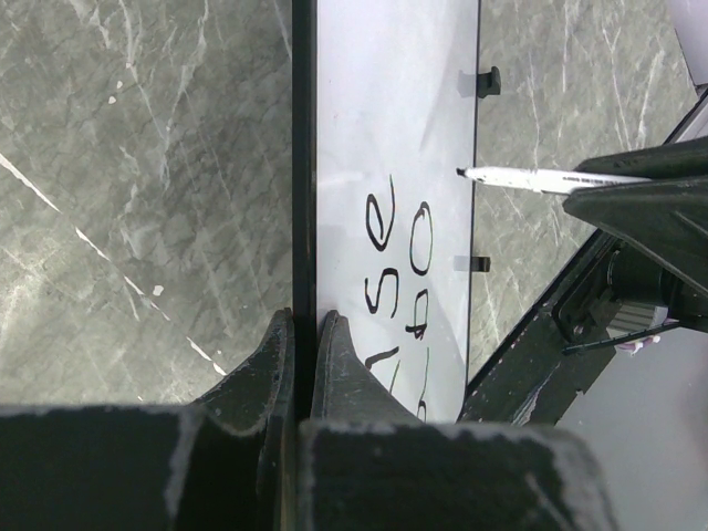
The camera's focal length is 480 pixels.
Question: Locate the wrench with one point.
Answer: No wrench in view, so I can't say.

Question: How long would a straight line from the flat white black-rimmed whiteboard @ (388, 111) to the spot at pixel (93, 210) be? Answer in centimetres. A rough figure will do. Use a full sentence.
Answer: The distance separating the flat white black-rimmed whiteboard @ (388, 111) and the spot at pixel (93, 210) is roughly 20 centimetres.

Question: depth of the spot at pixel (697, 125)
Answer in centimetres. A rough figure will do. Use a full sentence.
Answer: Seen from the camera, the spot at pixel (697, 125) lies at a depth of 58 centimetres.

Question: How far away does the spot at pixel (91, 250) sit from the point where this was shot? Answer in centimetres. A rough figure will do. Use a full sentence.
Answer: The photo places the spot at pixel (91, 250) at a depth of 29 centimetres.

